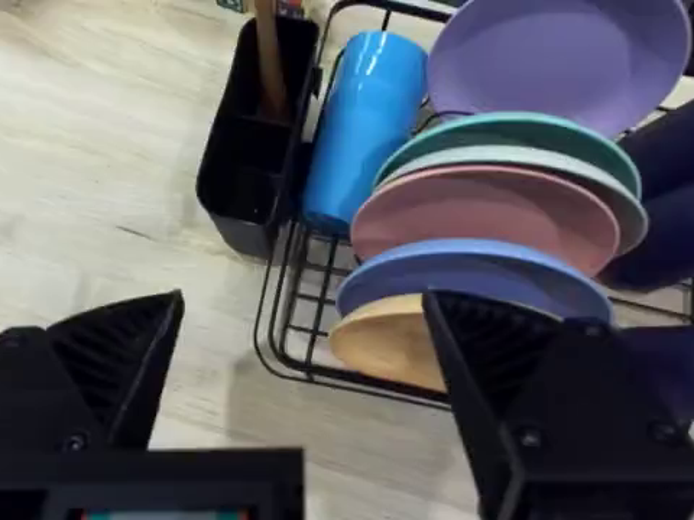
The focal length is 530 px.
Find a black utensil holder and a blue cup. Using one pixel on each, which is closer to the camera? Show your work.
Black utensil holder: pixel (249, 182), depth ≈ 45.2 cm
Blue cup: pixel (378, 91), depth ≈ 39.7 cm
Depths: 39.7 < 45.2
Answer: blue cup
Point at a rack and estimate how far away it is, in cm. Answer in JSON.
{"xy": [313, 259], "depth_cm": 45.3}
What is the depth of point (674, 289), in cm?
46.0
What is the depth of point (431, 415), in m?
0.43
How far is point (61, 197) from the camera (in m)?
0.46
